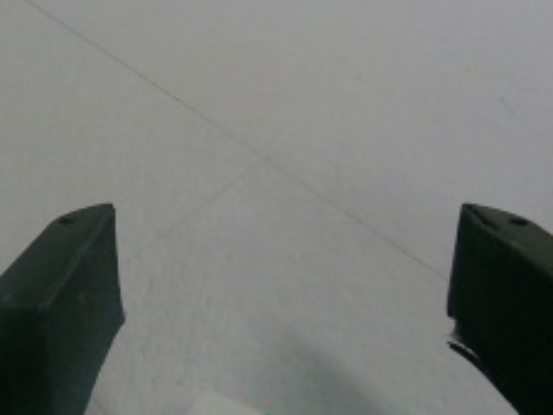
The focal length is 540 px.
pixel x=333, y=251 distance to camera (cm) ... 17
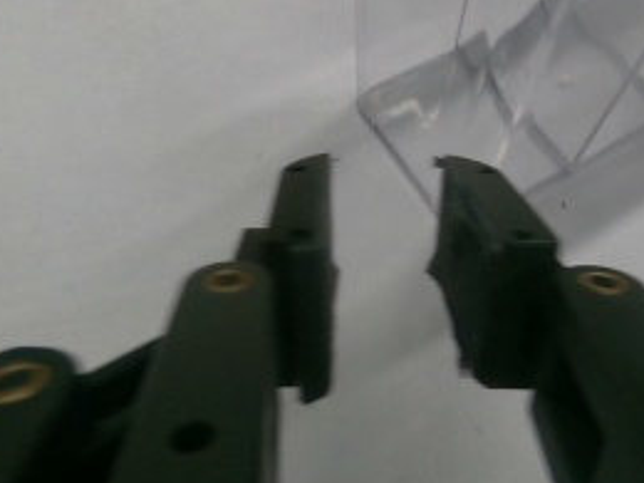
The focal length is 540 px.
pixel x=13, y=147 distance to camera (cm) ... 17
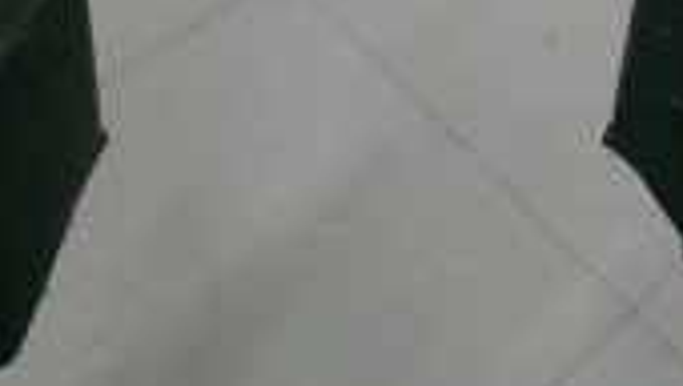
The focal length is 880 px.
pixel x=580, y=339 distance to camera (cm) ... 15
